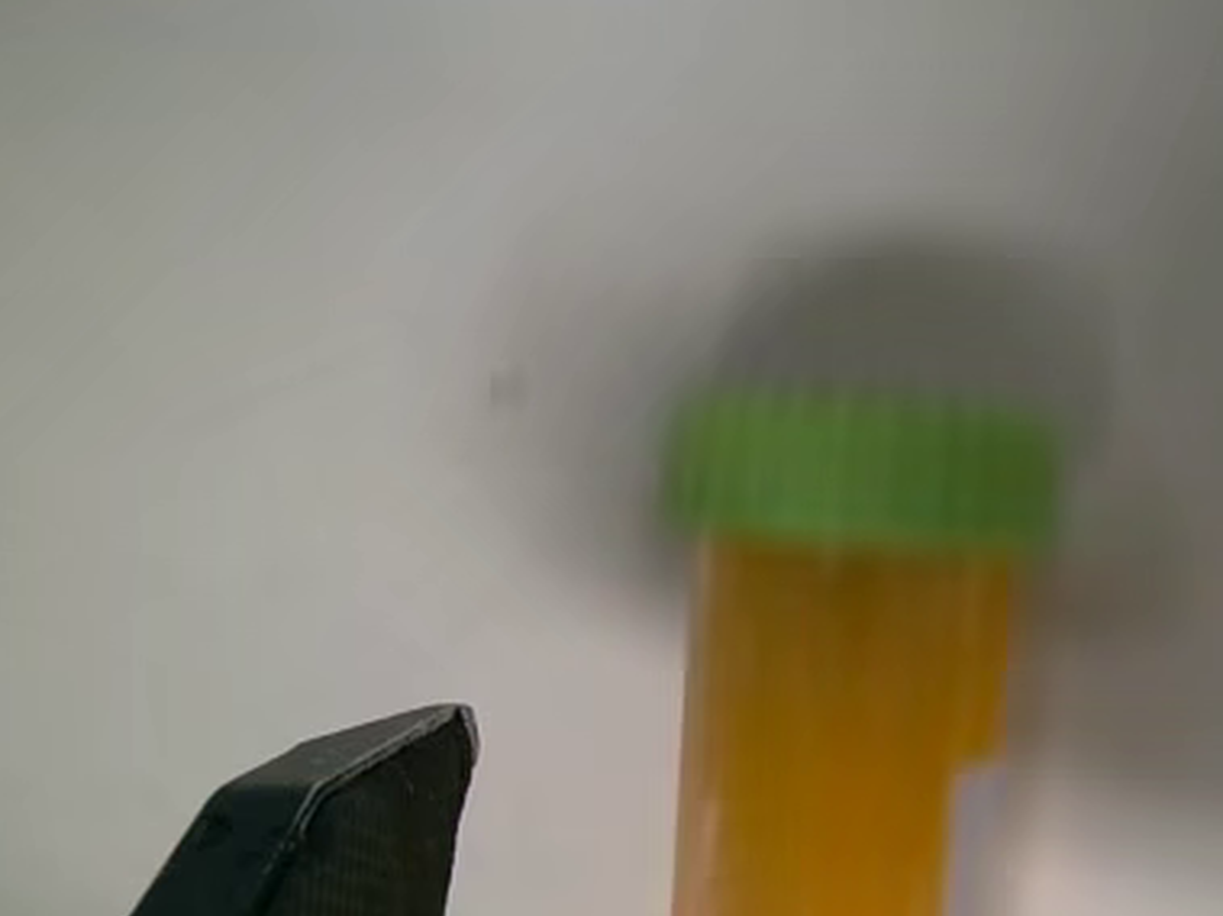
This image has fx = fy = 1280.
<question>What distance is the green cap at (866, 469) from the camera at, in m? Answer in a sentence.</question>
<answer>The distance from the camera to the green cap at (866, 469) is 0.10 metres.</answer>
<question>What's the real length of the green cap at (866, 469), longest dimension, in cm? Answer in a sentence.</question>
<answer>Measured along its longest side, the green cap at (866, 469) is about 4 centimetres.</answer>
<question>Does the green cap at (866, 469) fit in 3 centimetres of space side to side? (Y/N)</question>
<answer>Y</answer>
